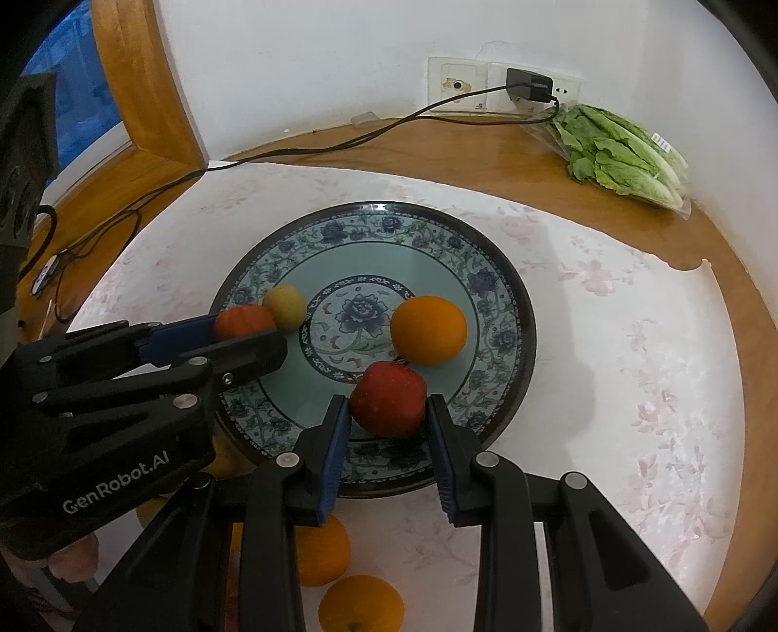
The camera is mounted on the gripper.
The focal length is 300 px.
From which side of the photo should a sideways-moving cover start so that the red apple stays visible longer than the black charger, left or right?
right
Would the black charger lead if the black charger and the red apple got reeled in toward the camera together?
no
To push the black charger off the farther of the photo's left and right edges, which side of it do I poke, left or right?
right
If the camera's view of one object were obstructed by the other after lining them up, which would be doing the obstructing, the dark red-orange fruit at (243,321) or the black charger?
the dark red-orange fruit
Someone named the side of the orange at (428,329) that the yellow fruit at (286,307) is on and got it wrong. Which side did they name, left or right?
right
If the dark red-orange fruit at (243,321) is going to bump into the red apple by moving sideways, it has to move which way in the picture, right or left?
right
